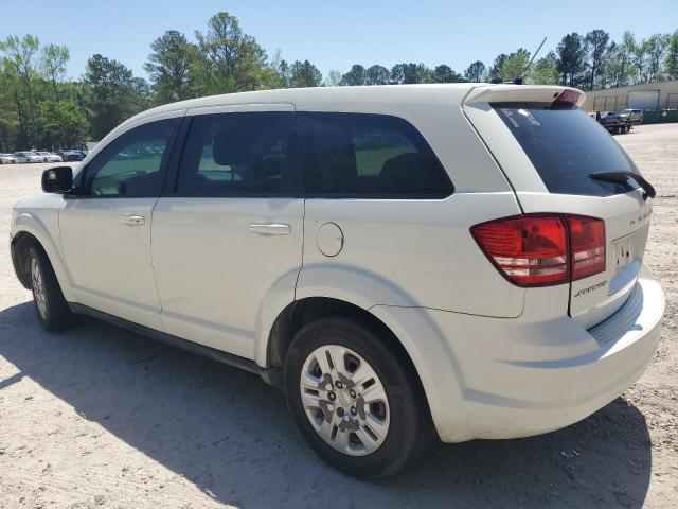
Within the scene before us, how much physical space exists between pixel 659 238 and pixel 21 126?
90555 millimetres

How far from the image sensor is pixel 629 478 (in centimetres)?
254

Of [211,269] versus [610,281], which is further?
[211,269]

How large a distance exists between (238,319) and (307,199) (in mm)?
831

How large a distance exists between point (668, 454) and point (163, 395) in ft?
9.87

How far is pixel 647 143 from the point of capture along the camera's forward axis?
27359mm

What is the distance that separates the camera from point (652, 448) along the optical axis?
2.78 m

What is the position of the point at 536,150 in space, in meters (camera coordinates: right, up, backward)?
(0.85, 0.45, -2.27)

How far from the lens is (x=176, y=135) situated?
11.2 feet

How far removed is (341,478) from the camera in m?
2.65

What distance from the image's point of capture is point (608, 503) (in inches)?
93.4

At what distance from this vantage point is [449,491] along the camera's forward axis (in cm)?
252

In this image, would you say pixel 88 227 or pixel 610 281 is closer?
pixel 610 281

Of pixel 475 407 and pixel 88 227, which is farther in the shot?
pixel 88 227

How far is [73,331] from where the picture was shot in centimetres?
483

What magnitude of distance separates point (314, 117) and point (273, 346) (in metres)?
1.24

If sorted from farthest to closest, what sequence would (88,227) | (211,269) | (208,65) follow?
(208,65) > (88,227) > (211,269)

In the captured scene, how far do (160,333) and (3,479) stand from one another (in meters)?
1.17

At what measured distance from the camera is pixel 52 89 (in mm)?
76875

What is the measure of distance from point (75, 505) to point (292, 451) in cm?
108

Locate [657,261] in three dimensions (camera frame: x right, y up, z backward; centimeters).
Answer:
(363, -8, -603)

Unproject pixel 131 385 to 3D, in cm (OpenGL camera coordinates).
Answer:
(-146, -92, -373)

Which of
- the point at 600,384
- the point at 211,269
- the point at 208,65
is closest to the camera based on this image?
the point at 600,384
